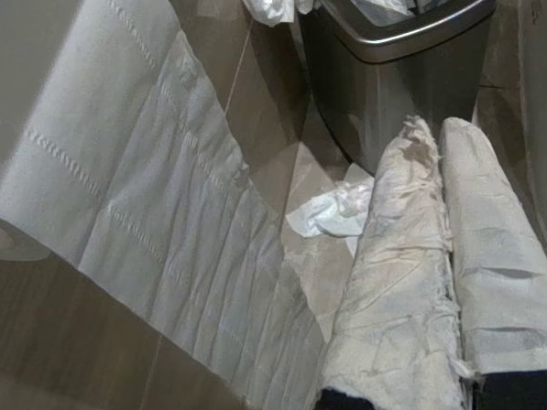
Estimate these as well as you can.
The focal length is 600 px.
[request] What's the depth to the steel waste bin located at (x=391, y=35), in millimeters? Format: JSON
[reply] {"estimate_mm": 567}
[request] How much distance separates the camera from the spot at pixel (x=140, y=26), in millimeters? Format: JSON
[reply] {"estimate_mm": 201}
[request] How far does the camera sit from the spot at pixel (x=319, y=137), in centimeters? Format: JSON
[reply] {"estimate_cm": 87.2}
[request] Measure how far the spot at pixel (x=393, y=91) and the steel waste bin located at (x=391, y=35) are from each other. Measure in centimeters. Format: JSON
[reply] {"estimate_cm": 9.1}
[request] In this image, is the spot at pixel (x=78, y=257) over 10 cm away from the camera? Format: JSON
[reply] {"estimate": true}
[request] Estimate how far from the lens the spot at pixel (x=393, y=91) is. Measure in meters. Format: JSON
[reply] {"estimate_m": 0.645}
